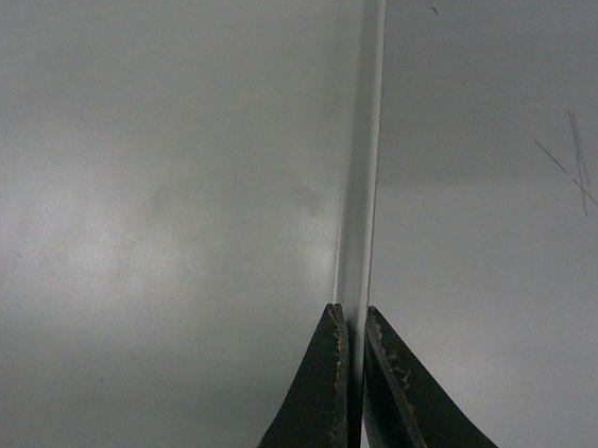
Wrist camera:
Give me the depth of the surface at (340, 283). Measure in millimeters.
approximately 107mm
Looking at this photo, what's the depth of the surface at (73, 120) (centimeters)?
approximately 14.7cm
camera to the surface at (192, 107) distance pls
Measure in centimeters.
approximately 13.8cm
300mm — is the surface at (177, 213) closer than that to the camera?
yep
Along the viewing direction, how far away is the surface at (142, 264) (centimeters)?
approximately 12.1cm
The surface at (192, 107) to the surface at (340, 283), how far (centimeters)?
approximately 7.6cm
